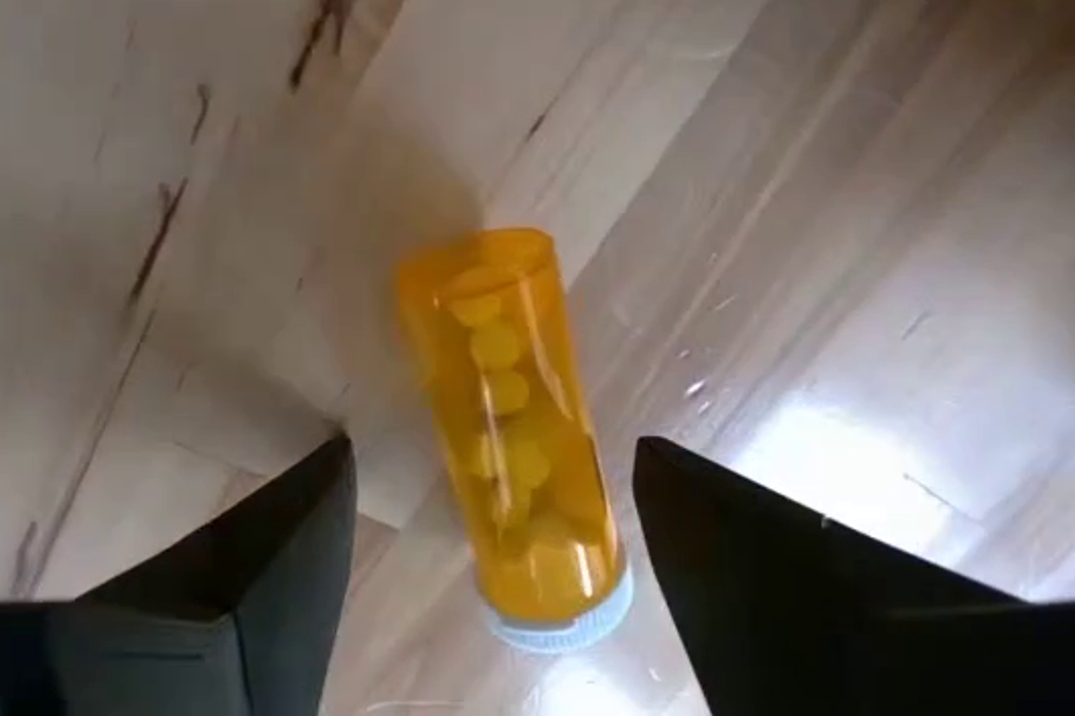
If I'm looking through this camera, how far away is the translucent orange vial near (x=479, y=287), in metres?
About 0.086 m.
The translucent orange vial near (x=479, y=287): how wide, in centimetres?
About 2.1 cm.
